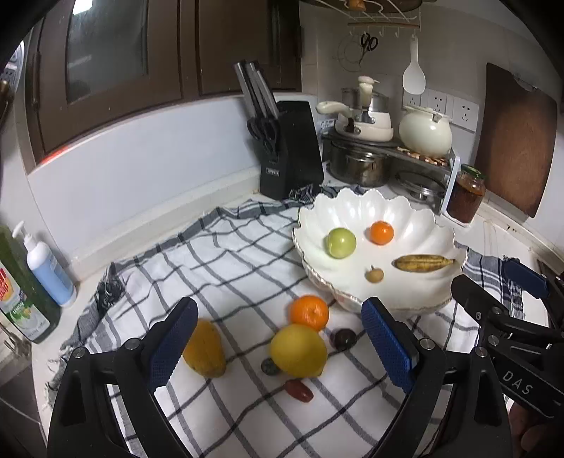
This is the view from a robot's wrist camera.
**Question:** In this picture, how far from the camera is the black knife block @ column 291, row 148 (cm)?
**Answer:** 43.8 centimetres.

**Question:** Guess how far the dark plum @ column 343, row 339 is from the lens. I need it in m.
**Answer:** 0.221 metres.

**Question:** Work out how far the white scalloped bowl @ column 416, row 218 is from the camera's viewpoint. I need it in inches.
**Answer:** 14.1 inches.

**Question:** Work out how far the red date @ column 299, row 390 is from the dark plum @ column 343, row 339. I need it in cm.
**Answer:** 7.7 centimetres.

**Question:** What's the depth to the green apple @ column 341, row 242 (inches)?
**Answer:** 12.5 inches.

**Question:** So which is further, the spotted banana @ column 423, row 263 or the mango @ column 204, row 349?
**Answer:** The spotted banana.

